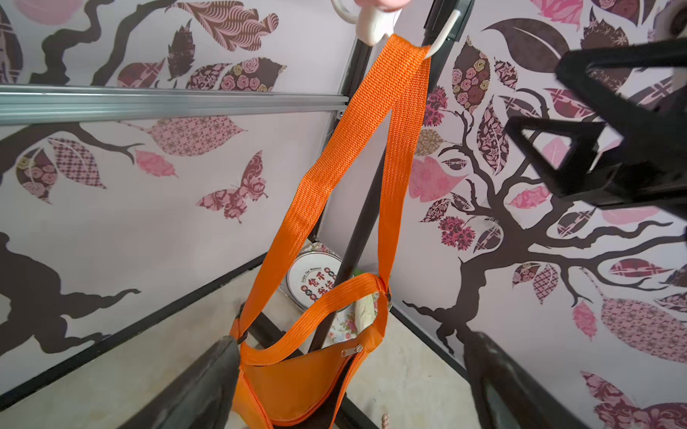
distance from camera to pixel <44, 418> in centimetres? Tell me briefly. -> Seen from the camera, pixel <44, 418> lies at a depth of 39.1 cm.
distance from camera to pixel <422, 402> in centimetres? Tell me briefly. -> Seen from the camera, pixel <422, 402> lies at a depth of 58.2 cm.
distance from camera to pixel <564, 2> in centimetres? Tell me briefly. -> Seen from the camera, pixel <564, 2> lies at a depth of 41.0 cm.
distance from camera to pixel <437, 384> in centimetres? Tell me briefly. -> Seen from the camera, pixel <437, 384> lies at a depth of 62.7 cm.
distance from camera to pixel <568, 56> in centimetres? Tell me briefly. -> Seen from the camera, pixel <568, 56> lies at a depth of 14.5 cm.
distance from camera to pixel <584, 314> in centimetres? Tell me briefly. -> Seen from the camera, pixel <584, 314> lies at a depth of 53.4 cm.
